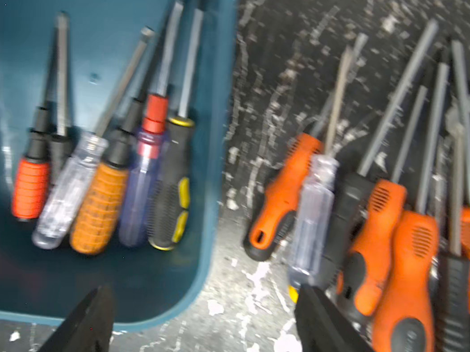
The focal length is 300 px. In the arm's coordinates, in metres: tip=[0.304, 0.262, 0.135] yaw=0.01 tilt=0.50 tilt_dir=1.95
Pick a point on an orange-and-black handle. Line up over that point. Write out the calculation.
Orange-and-black handle: at (270, 226)
Going straight down, the gripper lands at: (242, 206)
Error right in the image ≈ 0.020 m
Error up in the image ≈ -0.005 m
Image right, in the arm's axes = (cos(yaw), sin(yaw)) = (cos(0.01), sin(0.01)) = (1.000, 0.010)
Image up, in the arm's axes = (-sin(yaw), cos(yaw)) = (-0.010, 1.000)
Move = error right × image right + error up × image up = 0.020 × (1.000, 0.010) + (-0.005) × (-0.010, 1.000) = (0.020, -0.005) m
Target = tip + move = (0.304, 0.262) + (0.020, -0.005) = (0.324, 0.257) m
Length of the move = √(0.020² + (-0.005)²) = 0.021 m
Already lined up (within 0.02 m)? 0.021 ≥ 0.02, so no
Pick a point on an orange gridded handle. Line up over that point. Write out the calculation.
Orange gridded handle: at (32, 175)
Going straight down, the gripper lands at: (242, 206)
Error right in the image ≈ -0.135 m
Error up in the image ≈ 0.022 m
Image right, in the arm's axes = (cos(yaw), sin(yaw)) = (cos(0.01), sin(0.01)) = (1.000, 0.010)
Image up, in the arm's axes = (-sin(yaw), cos(yaw)) = (-0.010, 1.000)
Move = error right × image right + error up × image up = -0.135 × (1.000, 0.010) + 0.022 × (-0.010, 1.000) = (-0.135, 0.021) m
Target = tip + move = (0.304, 0.262) + (-0.135, 0.021) = (0.169, 0.283) m
Length of the move = √((-0.135)² + 0.021²) = 0.137 m
Already lined up (within 0.02 m)? 0.137 ≥ 0.02, so no
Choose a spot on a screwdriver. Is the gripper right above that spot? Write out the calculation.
Screwdriver: at (151, 134)
Going straight down, the gripper lands at: (242, 206)
Error right in the image ≈ -0.055 m
Error up in the image ≈ 0.049 m
Image right, in the arm's axes = (cos(yaw), sin(yaw)) = (cos(0.01), sin(0.01)) = (1.000, 0.010)
Image up, in the arm's axes = (-sin(yaw), cos(yaw)) = (-0.010, 1.000)
Move = error right × image right + error up × image up = -0.055 × (1.000, 0.010) + 0.049 × (-0.010, 1.000) = (-0.055, 0.048) m
Target = tip + move = (0.304, 0.262) + (-0.055, 0.048) = (0.249, 0.310) m
Length of the move = √((-0.055)² + 0.048²) = 0.073 m
Lined up (within 0.02 m)? 0.073 ≥ 0.02, so no
